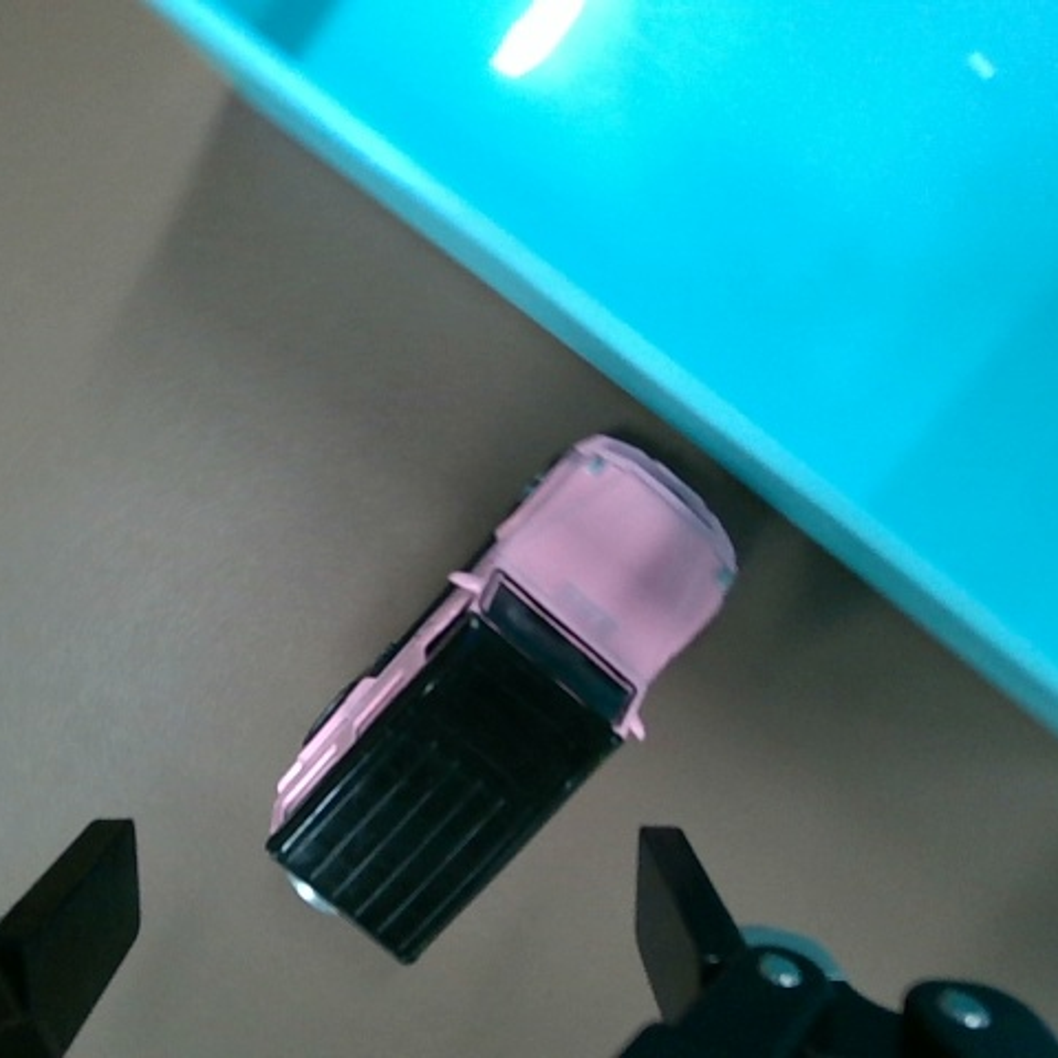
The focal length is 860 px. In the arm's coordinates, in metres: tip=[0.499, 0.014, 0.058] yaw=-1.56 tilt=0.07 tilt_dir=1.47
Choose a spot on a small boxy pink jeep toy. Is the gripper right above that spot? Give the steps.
Small boxy pink jeep toy: at (501, 715)
Spot straight below the gripper: (403, 808)
Offset right in the picture ≈ 0.020 m
Offset up in the picture ≈ 0.021 m
Picture right, in the arm's axes = (cos(yaw), sin(yaw)) = (cos(-1.56), sin(-1.56)) = (0.011, -1.000)
Picture up, in the arm's axes = (-sin(yaw), cos(yaw)) = (1.000, 0.011)
Move = offset right × picture right + offset up × picture up = 0.020 × (0.011, -1.000) + 0.021 × (1.000, 0.011) = (0.021, -0.020) m
New position = tip + move = (0.499, 0.014) + (0.021, -0.020) = (0.520, -0.006) m
Length of the move = √(0.021² + (-0.020)²) = 0.029 m
Lined up (within 0.02 m)? 0.029 ≥ 0.02, so no
